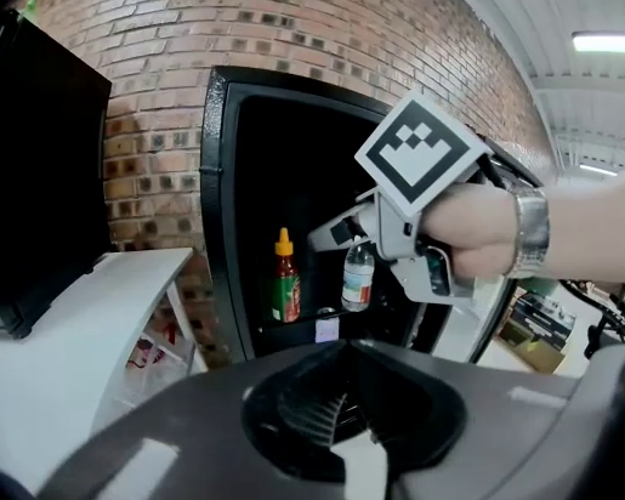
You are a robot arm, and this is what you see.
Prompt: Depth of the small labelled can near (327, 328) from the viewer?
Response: 37.3 centimetres

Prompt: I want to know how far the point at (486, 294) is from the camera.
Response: 37.3 centimetres

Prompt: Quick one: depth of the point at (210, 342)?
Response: 65.6 centimetres

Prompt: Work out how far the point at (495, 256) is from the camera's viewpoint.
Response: 8.8 centimetres

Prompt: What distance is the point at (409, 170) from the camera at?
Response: 10.2 centimetres

